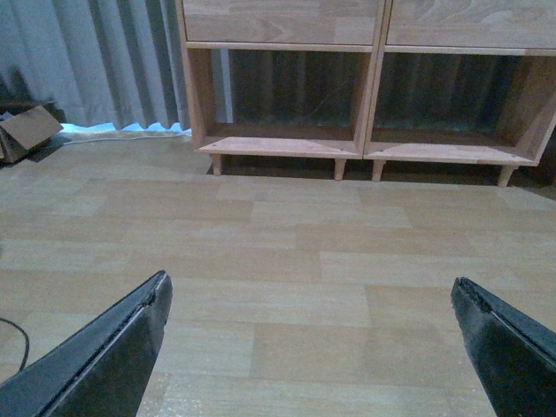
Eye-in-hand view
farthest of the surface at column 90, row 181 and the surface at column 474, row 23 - The surface at column 90, row 181
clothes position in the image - Not in view
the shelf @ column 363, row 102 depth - 1.19 m
